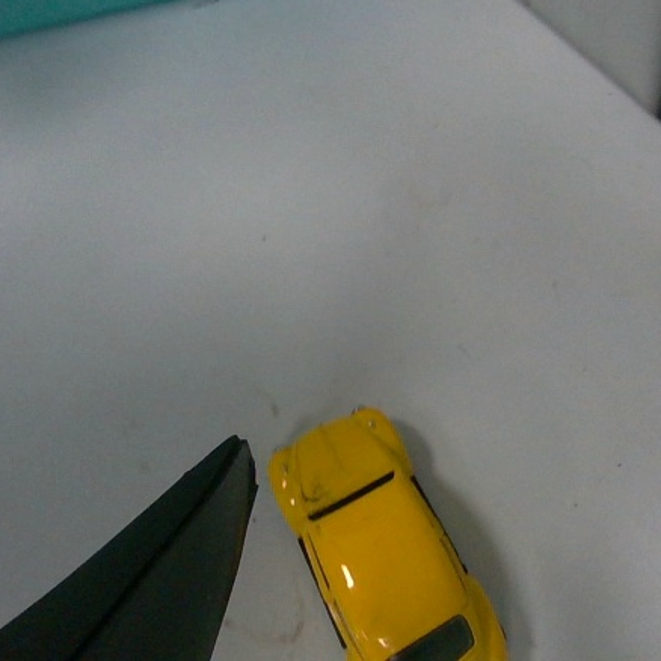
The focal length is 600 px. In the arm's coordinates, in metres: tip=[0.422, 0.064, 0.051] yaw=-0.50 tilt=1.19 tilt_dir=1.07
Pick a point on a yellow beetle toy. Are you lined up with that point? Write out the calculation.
Yellow beetle toy: at (379, 544)
Spot straight below the gripper: (446, 578)
Error right in the image ≈ -0.020 m
Error up in the image ≈ 0.010 m
Image right, in the arm's axes = (cos(yaw), sin(yaw)) = (cos(-0.50), sin(-0.50)) = (0.878, -0.479)
Image up, in the arm's axes = (-sin(yaw), cos(yaw)) = (0.479, 0.878)
Move = error right × image right + error up × image up = -0.020 × (0.878, -0.479) + 0.010 × (0.479, 0.878) = (-0.013, 0.018) m
Target = tip + move = (0.422, 0.064) + (-0.013, 0.018) = (0.409, 0.082) m
Distance to move = √((-0.013)² + 0.018²) = 0.022 m
Lined up (within 0.02 m)? 0.022 ≥ 0.02, so no
